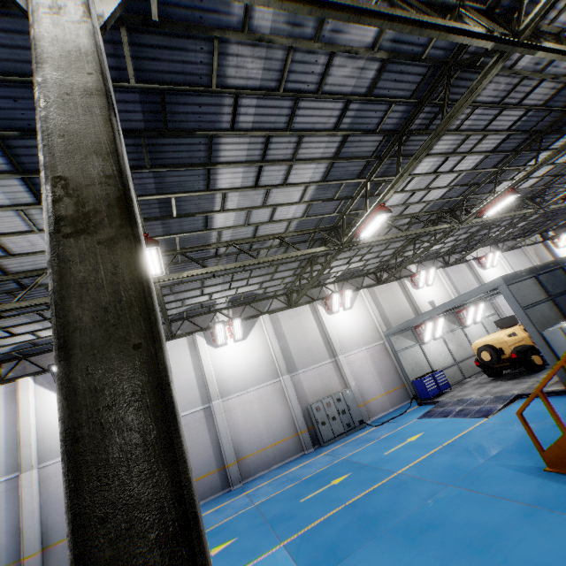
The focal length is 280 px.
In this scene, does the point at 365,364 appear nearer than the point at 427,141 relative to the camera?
No

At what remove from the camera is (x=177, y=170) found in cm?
703

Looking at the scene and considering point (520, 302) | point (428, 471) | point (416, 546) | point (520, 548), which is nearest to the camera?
point (520, 548)

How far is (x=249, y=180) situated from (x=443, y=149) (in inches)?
286

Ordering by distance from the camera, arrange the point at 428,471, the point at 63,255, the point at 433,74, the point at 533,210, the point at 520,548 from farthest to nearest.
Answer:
the point at 533,210 → the point at 428,471 → the point at 433,74 → the point at 520,548 → the point at 63,255

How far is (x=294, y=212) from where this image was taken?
10.6 metres

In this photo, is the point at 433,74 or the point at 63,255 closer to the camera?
the point at 63,255

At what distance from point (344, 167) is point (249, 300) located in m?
10.9

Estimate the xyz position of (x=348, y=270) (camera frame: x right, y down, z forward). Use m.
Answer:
(4.51, -0.88, 19.38)

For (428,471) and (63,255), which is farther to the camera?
(428,471)

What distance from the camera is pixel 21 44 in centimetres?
410

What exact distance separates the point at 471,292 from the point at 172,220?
12.2 m

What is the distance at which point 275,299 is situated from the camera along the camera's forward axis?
1880cm

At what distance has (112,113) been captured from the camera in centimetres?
192

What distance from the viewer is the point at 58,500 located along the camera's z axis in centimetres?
1200

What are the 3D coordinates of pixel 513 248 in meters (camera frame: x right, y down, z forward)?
(22.90, -3.38, 28.12)

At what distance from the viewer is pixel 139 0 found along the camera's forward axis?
411 centimetres

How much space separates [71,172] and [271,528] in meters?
10.4

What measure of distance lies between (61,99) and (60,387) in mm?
1813

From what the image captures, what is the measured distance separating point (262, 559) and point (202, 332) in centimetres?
1098

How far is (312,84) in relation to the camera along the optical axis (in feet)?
20.4

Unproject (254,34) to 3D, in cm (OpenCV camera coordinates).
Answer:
(-50, -431, 492)

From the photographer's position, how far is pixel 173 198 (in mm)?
7750
